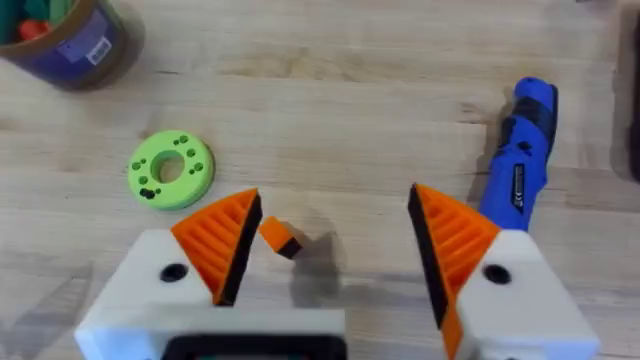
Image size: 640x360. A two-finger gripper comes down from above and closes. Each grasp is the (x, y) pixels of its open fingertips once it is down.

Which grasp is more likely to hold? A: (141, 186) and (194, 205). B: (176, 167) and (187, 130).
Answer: B

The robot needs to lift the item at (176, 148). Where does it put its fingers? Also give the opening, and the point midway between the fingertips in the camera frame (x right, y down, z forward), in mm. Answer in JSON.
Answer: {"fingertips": [[176, 169], [205, 134]], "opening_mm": 51, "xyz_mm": [-152, -26, 417]}

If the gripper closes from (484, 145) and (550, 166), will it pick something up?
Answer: Yes

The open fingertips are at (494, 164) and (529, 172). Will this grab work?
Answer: No

